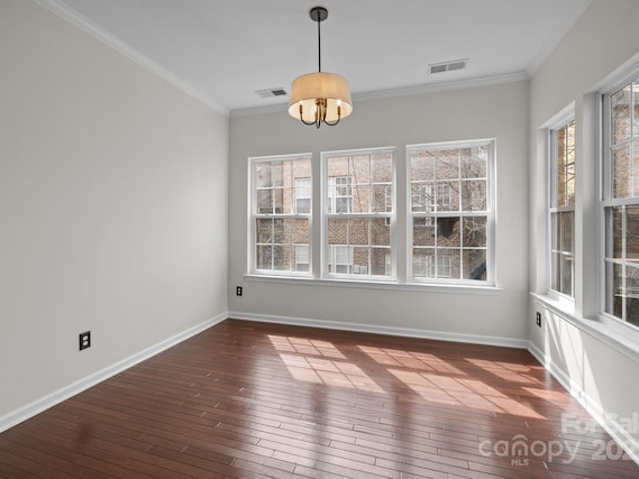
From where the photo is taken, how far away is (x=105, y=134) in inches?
110

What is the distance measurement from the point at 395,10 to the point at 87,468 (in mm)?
3408

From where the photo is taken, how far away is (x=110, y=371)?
2.87 metres

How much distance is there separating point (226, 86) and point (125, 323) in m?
2.63

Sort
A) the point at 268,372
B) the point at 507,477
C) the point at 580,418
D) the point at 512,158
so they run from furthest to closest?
the point at 512,158 → the point at 268,372 → the point at 580,418 → the point at 507,477

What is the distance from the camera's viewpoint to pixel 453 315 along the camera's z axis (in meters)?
3.74

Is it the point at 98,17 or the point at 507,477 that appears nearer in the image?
the point at 507,477

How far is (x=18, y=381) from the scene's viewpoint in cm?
220

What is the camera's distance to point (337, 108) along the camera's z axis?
245 centimetres

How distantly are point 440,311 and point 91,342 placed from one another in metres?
3.32

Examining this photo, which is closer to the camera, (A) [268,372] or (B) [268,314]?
(A) [268,372]

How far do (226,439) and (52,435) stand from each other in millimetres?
1062

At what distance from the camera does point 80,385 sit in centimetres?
260

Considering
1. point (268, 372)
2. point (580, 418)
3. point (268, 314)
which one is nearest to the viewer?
point (580, 418)

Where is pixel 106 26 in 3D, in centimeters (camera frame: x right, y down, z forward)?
(-165, -165, 265)

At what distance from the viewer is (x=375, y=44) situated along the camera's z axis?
9.52ft

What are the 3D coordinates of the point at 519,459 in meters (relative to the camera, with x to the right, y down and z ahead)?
(1.08, 1.19, 1.86)

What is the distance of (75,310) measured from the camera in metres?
2.57

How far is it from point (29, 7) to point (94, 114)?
2.36 ft

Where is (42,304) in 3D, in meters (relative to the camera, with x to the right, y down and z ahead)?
(-1.89, 0.44, 2.33)

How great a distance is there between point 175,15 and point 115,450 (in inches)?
114

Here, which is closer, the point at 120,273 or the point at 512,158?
the point at 120,273

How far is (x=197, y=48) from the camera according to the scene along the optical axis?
9.76 ft
